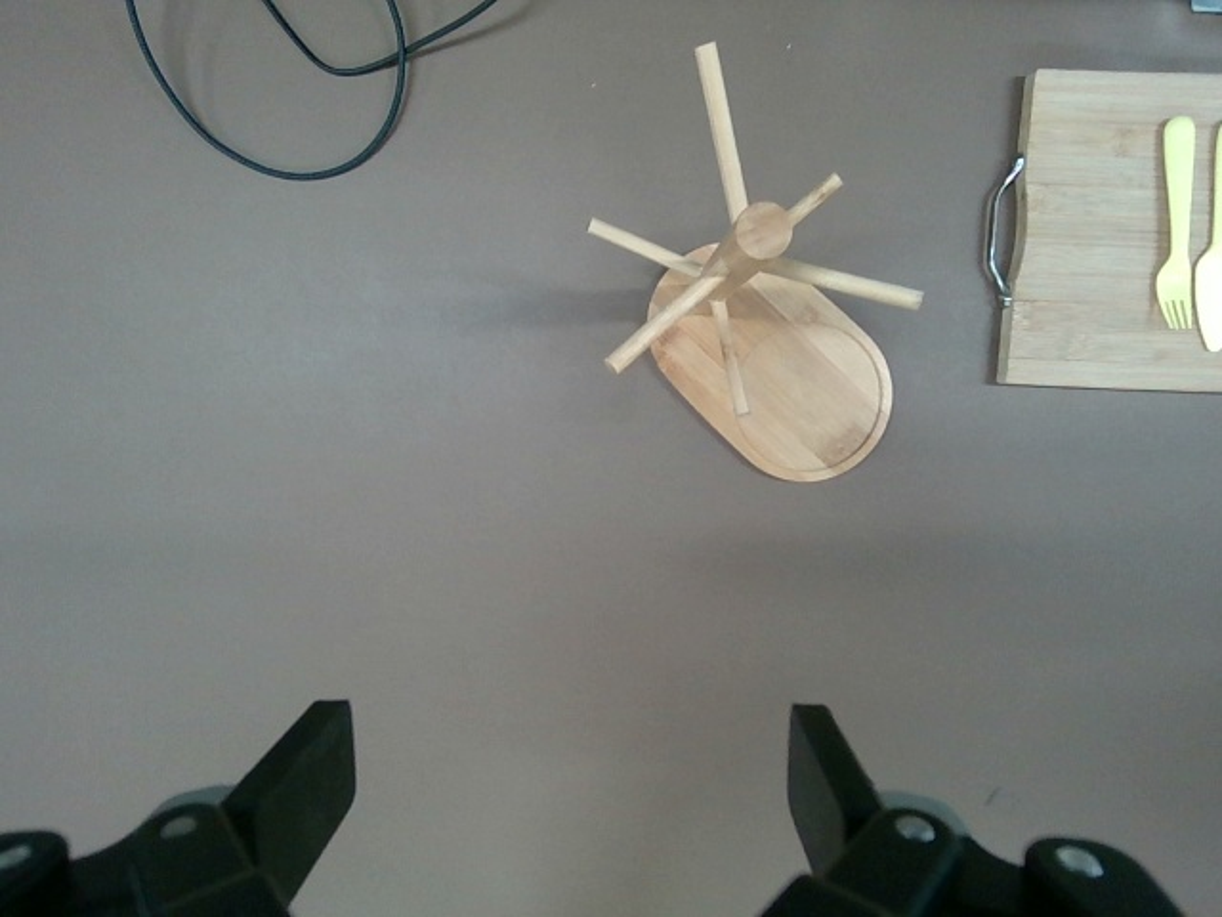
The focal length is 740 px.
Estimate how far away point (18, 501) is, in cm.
62.2
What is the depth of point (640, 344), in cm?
34.9
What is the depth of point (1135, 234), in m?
0.569
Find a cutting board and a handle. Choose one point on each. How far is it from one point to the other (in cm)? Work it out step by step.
Cutting board: pixel (1083, 325), depth: about 57.9 cm
Handle: pixel (1180, 132), depth: about 55.5 cm
Gap across the image: about 15.2 cm
Depth gap = 57.9 - 55.5 = 2.4 cm
Total distance = sqrt(gap across the image^2 + depth gap^2) = sqrt(15.2^2 + 2.4^2) = 15.4 cm
